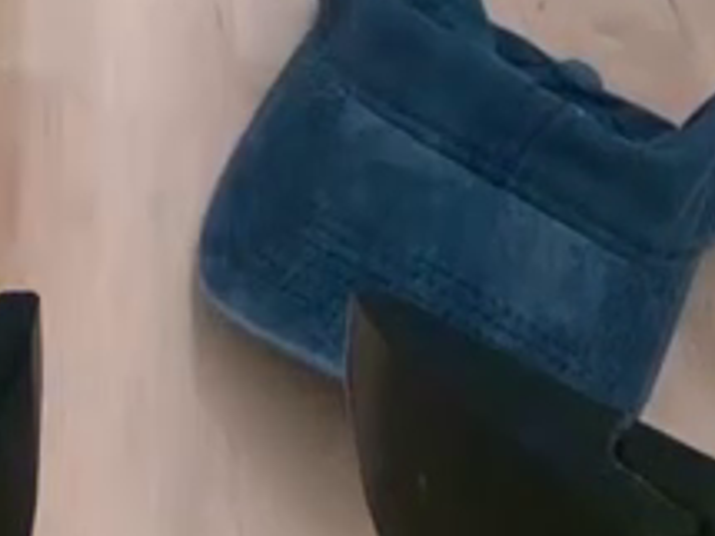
Input: how far between the surface at (x=483, y=238) and the surface at (x=463, y=251)
Output: ~0.8 centimetres
Input: What's the z-distance of the surface at (x=463, y=251) from the camera?
Output: ~31.8 centimetres
Input: Depth order question: does the surface at (x=267, y=34) come after the surface at (x=593, y=364) going away from the camera?
Output: yes
Input: I want the one farther from the camera, the surface at (x=51, y=451) or the surface at (x=254, y=154).
Output: the surface at (x=254, y=154)
Input: How far off is the surface at (x=271, y=421) from whoever took this picture?
Output: ~31.0 centimetres
